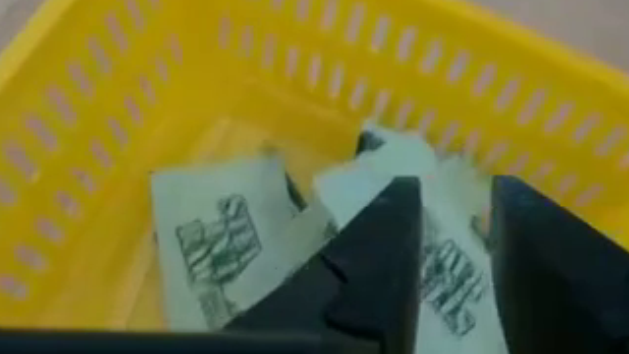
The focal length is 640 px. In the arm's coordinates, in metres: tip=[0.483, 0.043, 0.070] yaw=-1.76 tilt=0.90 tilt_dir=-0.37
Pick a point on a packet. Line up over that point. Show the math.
Packet: at (453, 295)
Going straight down, the gripper lands at: (360, 298)
Offset right in the image ~ 0.015 m
Offset up in the image ~ -0.005 m
Image right, in the arm's axes = (cos(yaw), sin(yaw)) = (cos(-1.76), sin(-1.76)) = (-0.188, -0.982)
Image up, in the arm's axes = (-sin(yaw), cos(yaw)) = (0.982, -0.188)
Move = offset right * image right + offset up * image up = 0.015 * (-0.188, -0.982) + (-0.005) * (0.982, -0.188) = (-0.008, -0.014) m
Goal = tip + move = (0.483, 0.043) + (-0.008, -0.014) = (0.475, 0.029) m
Distance to move = sqrt((-0.008)**2 + (-0.014)**2) = 0.016 m
Already lined up (within 0.02 m)? 0.016 < 0.02, so yes
